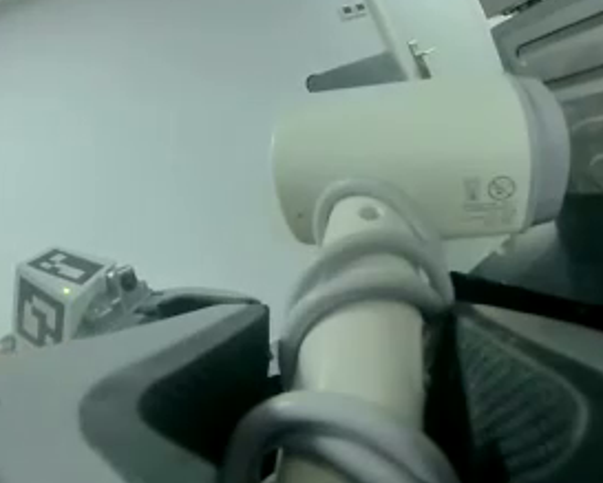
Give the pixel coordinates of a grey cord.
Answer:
(345, 453)

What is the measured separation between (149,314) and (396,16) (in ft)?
8.271

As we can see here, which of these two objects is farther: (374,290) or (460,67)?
(460,67)

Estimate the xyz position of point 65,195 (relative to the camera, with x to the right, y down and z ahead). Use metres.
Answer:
(-1.256, -0.175, 1.626)

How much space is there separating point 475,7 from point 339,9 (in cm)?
141.1

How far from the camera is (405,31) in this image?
201.7 cm

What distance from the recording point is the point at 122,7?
4.946ft

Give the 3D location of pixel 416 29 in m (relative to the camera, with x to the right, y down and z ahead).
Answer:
(0.847, -1.559, 2.039)

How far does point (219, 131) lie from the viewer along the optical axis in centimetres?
179.4

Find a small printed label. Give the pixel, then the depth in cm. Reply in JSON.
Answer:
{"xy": [487, 195], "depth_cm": 10.2}

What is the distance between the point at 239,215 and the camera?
75.08 inches

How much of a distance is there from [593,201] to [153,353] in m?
0.520

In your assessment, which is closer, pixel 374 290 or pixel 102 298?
pixel 374 290

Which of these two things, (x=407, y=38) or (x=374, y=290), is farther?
(x=407, y=38)

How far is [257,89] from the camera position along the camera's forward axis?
1.811 meters

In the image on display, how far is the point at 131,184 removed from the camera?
1712 millimetres

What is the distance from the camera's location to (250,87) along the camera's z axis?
179.5 centimetres

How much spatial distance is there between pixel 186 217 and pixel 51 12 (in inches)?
56.11

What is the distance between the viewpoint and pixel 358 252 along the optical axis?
0.326 ft
